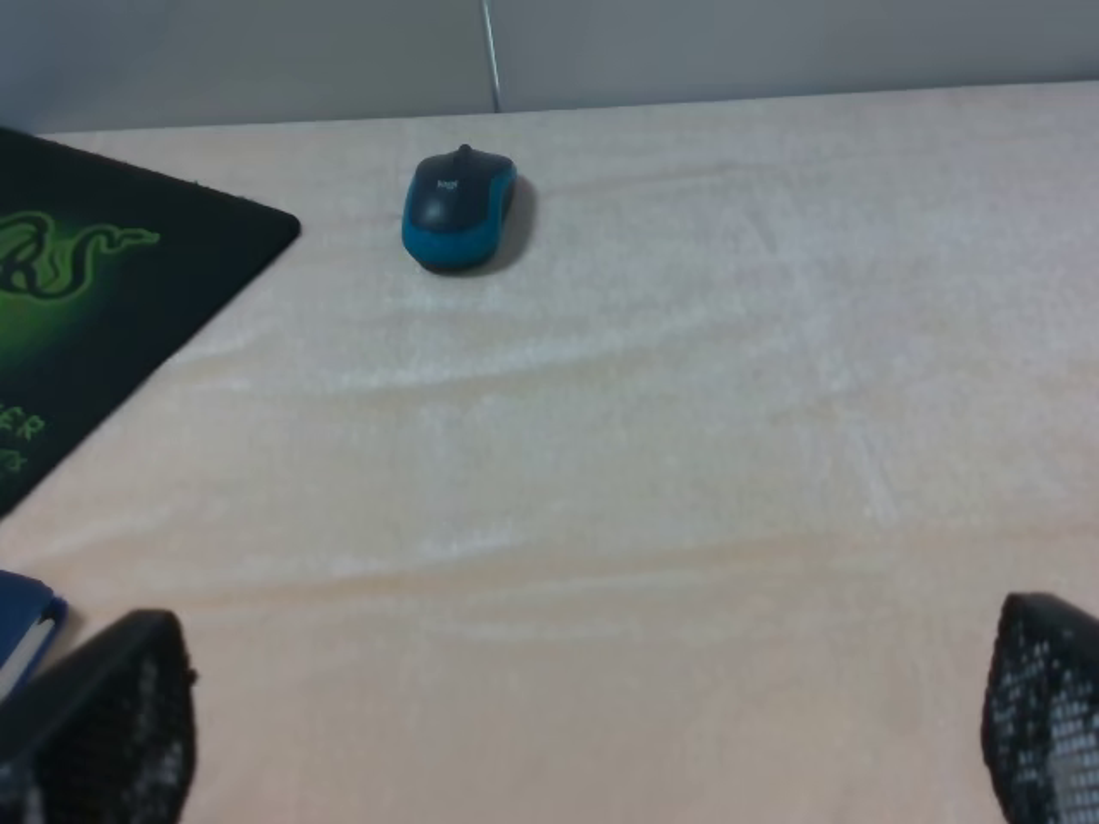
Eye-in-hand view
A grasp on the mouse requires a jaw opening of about 5.3 cm.
